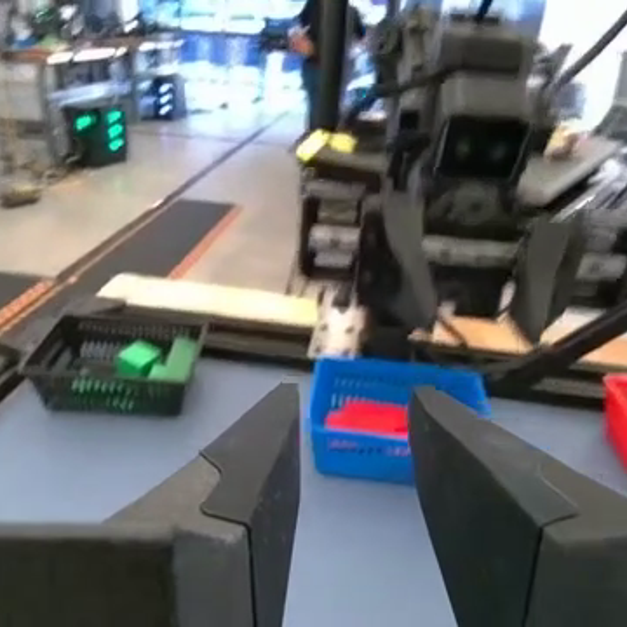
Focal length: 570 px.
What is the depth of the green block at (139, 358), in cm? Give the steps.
Physical size ~ 4.2 cm
Edges: (115, 358), (159, 358)
Apparent size = 159 - 115 = 44 px
Distance from the camera = focal length * physical size / apparent size = 570 * 4.2 / 44 = 54.4 cm
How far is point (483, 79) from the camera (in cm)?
29.2
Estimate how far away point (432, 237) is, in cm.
31.7
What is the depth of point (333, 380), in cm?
54.5
